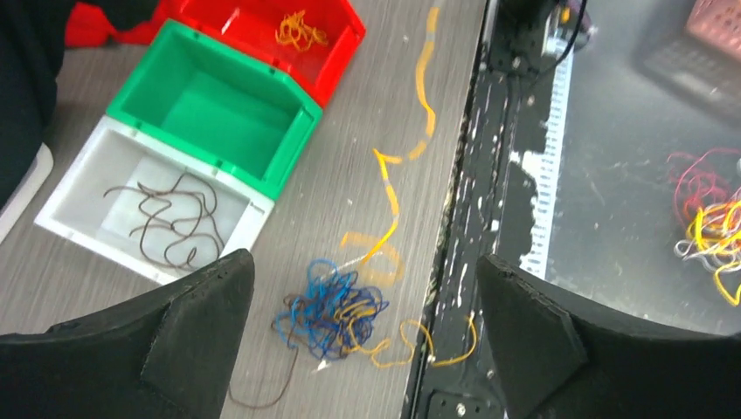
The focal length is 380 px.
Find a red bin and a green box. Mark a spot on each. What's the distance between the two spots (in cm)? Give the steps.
Red bin: pixel (240, 22), depth ≈ 48.0 cm
Green box: pixel (204, 98), depth ≈ 45.8 cm
Gap across the image ≈ 11.0 cm
Depth gap = 48.0 - 45.8 = 2.2 cm
Distance = √(gap across the image² + depth gap²) = √(11.0² + 2.2²) = 11.2 cm
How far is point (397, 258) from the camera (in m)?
0.453
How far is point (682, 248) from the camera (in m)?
0.484
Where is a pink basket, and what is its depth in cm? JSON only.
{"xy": [714, 24], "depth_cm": 51.2}
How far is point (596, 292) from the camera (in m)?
0.464
